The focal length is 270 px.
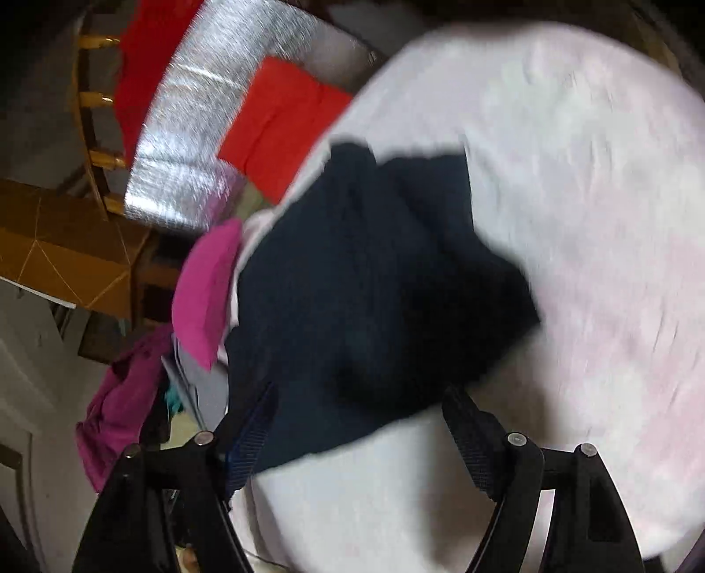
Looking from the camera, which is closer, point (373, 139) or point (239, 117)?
point (373, 139)

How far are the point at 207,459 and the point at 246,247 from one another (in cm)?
66.9

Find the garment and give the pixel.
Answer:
[375,287]

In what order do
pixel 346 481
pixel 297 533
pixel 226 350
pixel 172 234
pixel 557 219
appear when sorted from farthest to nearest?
pixel 172 234, pixel 226 350, pixel 297 533, pixel 346 481, pixel 557 219

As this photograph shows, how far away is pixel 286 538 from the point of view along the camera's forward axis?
1.000 feet

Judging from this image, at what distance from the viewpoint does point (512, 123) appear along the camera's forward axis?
16.6cm

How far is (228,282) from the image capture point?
0.66 metres

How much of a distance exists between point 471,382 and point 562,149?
18.7cm

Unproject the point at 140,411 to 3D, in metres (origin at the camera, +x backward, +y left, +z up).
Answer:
(-0.649, 0.730, -0.342)

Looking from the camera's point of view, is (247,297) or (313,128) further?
(313,128)

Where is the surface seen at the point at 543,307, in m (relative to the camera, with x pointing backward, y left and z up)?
(-0.136, -0.113, 0.002)

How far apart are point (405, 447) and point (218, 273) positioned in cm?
59.7

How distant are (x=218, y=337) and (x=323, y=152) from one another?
21.18 inches

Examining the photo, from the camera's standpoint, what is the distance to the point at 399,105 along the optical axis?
316mm

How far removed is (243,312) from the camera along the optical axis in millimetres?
386

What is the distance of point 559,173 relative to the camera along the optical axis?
134mm

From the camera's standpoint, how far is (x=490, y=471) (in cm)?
6.4

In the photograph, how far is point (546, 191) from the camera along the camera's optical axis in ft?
0.47
